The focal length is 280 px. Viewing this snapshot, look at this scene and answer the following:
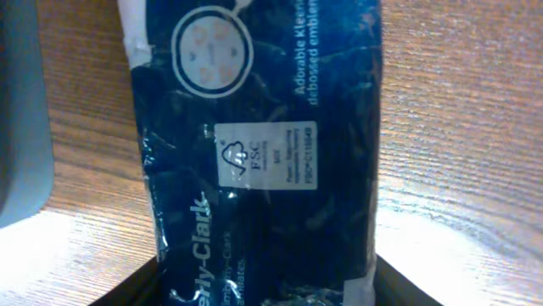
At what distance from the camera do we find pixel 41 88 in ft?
0.453

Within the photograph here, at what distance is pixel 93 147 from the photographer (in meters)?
0.142

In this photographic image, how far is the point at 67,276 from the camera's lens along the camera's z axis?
15.8 cm

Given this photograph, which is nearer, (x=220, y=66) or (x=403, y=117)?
(x=220, y=66)

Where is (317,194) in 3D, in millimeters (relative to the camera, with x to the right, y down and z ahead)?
(10, 9, 56)

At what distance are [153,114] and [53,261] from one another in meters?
0.157

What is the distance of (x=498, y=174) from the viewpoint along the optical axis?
0.118 metres

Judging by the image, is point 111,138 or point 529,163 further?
point 111,138

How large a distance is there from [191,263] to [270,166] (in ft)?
0.095

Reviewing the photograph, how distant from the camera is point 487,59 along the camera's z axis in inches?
4.40

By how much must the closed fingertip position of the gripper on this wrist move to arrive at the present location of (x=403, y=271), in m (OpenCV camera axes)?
(0.065, 0.023, 0.037)

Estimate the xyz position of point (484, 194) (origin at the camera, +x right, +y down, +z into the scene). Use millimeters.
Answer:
(96, 19, 121)

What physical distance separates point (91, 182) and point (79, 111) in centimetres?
3.7

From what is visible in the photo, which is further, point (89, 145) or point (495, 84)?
point (89, 145)

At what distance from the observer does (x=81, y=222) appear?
0.151m

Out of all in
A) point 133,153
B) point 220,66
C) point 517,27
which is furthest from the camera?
point 133,153

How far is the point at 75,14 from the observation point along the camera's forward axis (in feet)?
0.433

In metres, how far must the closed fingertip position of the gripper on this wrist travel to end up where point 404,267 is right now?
0.077

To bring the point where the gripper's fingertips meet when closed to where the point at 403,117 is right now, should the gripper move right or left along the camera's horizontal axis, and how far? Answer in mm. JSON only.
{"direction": "right", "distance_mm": 59}

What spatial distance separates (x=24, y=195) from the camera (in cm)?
13.6

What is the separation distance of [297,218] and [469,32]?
0.112m

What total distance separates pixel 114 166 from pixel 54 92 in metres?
0.048

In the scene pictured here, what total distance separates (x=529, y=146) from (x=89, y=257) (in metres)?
0.224

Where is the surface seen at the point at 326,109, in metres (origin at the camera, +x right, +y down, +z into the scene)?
(0.011, -0.008, 0.054)

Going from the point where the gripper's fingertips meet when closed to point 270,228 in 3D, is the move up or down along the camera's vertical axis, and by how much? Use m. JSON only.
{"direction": "up", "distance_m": 0.019}

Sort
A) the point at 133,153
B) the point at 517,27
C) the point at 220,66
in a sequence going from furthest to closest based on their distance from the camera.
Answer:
the point at 133,153 > the point at 517,27 > the point at 220,66

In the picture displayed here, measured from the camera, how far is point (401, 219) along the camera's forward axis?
0.418ft
